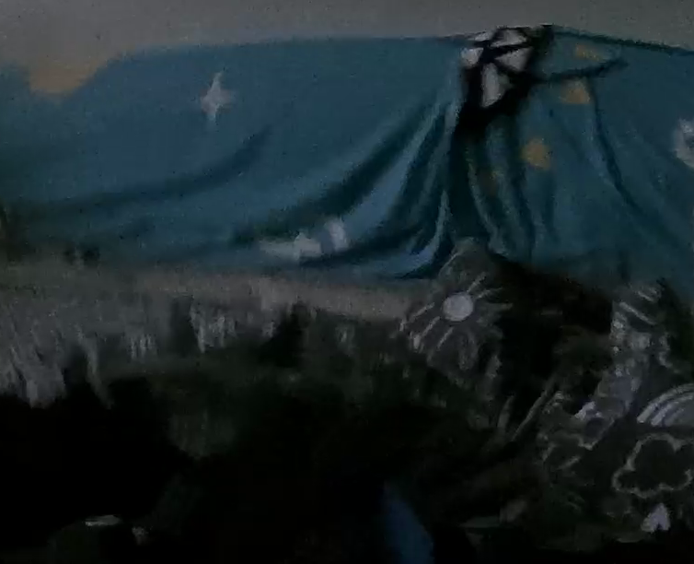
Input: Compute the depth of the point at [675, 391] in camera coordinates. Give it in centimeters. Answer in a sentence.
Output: From the viewpoint of this photo, the point at [675, 391] is 28.9 cm away.
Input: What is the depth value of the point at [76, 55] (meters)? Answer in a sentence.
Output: From where the picture was taken, the point at [76, 55] is about 0.613 m away.
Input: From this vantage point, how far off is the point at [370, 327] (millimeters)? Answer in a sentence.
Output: The point at [370, 327] has a depth from the camera of 380 mm.
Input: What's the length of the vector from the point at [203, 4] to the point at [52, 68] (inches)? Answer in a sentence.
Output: Measured in 3D, the distance from the point at [203, 4] to the point at [52, 68] is 6.6 in.
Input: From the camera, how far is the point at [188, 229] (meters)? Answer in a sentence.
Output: Measured from the camera, the point at [188, 229] is 0.535 m away.
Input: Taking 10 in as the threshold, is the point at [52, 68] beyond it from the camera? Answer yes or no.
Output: Yes
